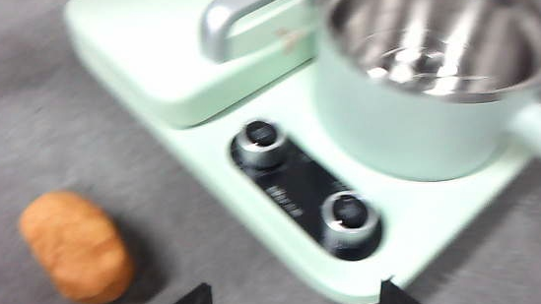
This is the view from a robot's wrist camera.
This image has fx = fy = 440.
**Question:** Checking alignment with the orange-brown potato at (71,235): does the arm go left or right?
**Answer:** left

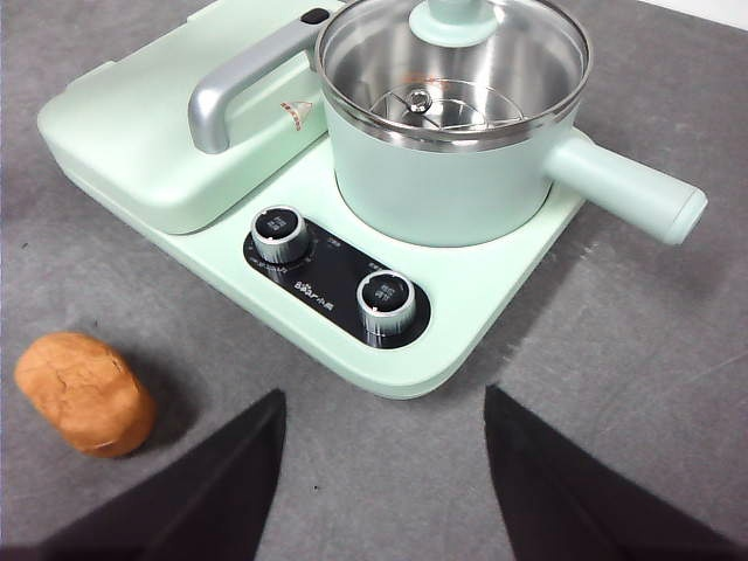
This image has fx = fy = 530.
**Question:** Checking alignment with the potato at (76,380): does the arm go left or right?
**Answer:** left

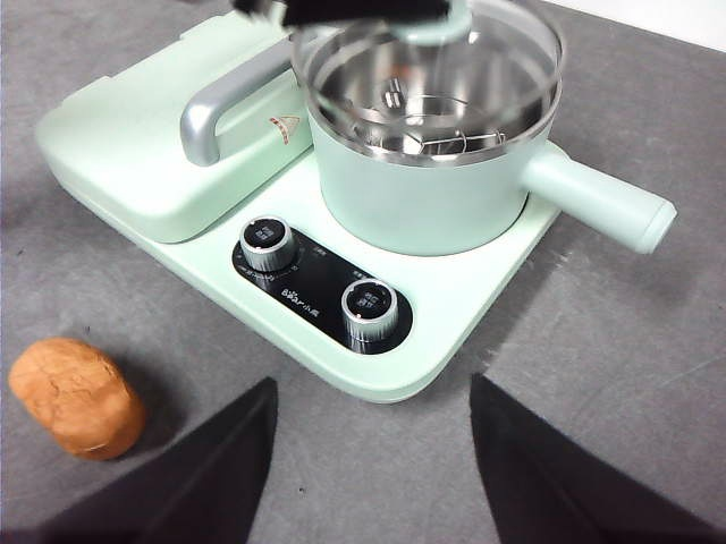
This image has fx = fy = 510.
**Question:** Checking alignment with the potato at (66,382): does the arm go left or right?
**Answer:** left

